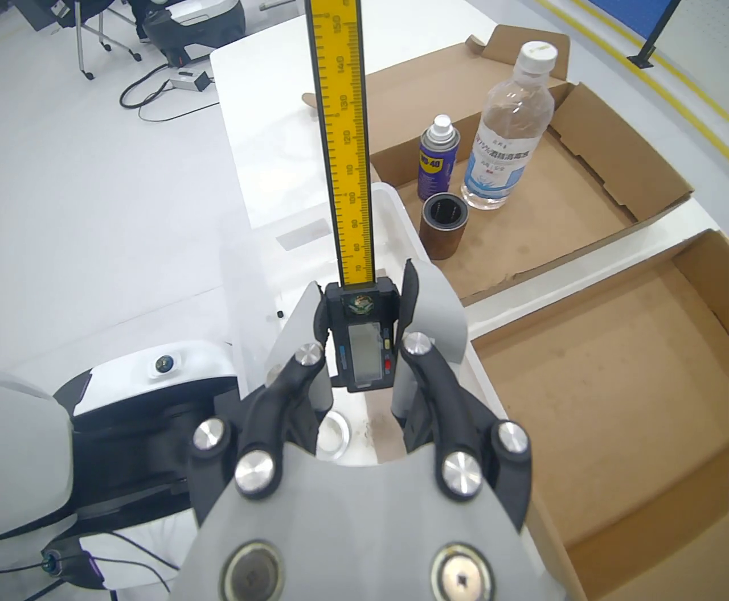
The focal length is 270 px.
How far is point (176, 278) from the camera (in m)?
1.249
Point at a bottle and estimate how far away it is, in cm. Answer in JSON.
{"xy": [517, 113], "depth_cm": 24.6}
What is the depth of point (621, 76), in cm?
154.1
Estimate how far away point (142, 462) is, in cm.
66.7
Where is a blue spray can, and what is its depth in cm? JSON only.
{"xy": [439, 140], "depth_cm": 29.4}
